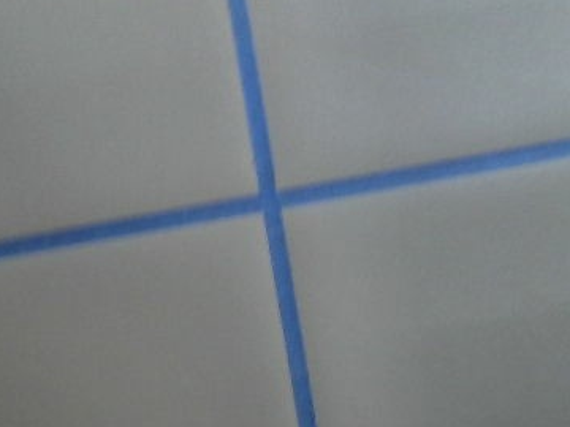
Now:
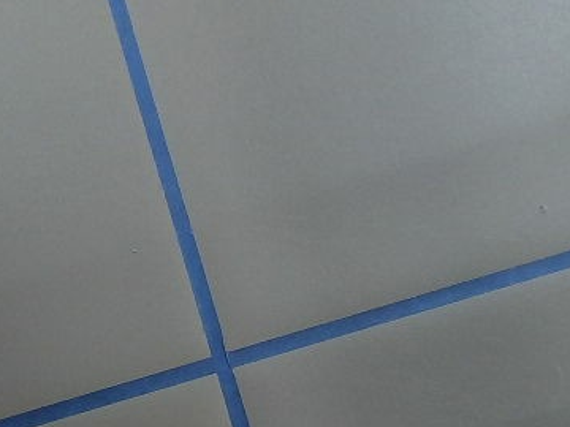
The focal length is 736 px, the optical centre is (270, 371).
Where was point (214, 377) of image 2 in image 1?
[259, 217]
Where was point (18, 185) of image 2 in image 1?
out of view
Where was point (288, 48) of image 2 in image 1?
out of view
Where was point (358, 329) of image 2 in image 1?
[423, 183]
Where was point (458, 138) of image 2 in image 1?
out of view
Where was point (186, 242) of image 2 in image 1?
[244, 61]
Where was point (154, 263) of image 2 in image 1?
[206, 80]
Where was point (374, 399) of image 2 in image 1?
[430, 261]
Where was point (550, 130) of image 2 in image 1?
out of view
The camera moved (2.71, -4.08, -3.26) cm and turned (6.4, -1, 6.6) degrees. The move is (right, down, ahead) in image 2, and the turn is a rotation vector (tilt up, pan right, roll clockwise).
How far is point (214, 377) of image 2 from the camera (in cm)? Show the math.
Same point in image 1: (259, 217)
Lens distortion: small
Corrected for the turn = (259, 217) rotated by (-6.4, 1, -6.6) degrees = (259, 303)
Disparity in y = 303 - 377 = -74 px
Pixels from centre = 303 - 371 = -68 px
Depth = (focal length * move down - pixels from centre * move ahead) / disparity = (736 * (-4.08) - (-68) * (-3.26)) / (-74) = (-3002.88 - 221.68) / (-74) = -3224.56 / (-74) = 43.6 cm
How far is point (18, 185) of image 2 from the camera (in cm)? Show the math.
Same point in image 1: out of view, so can't triangulate
Estimated depth ≈ 44.1 cm
